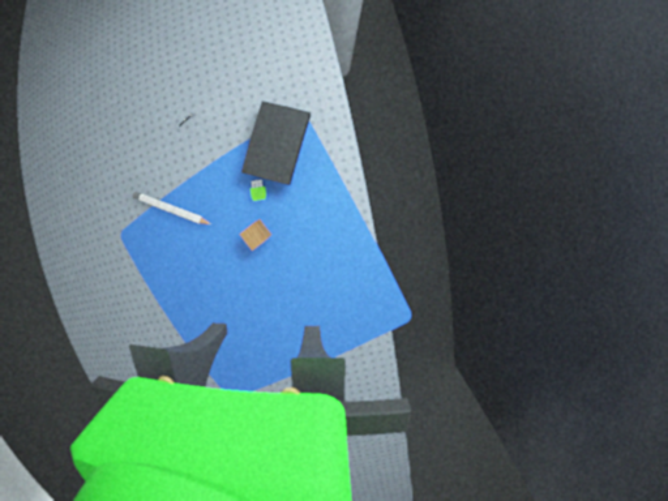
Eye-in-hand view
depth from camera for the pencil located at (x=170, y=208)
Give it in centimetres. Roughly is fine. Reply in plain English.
The pencil located at (x=170, y=208) appears at a camera distance of 40 centimetres.
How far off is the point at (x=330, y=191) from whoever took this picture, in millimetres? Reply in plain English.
The z-distance from the camera to the point at (x=330, y=191) is 407 millimetres.
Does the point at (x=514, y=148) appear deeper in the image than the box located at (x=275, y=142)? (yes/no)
Yes
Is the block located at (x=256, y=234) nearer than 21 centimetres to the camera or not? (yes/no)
No
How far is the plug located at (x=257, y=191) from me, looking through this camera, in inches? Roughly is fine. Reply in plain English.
The camera is separated from the plug located at (x=257, y=191) by 16 inches.
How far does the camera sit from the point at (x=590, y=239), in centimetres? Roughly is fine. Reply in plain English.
The range from the camera to the point at (x=590, y=239) is 38 centimetres.
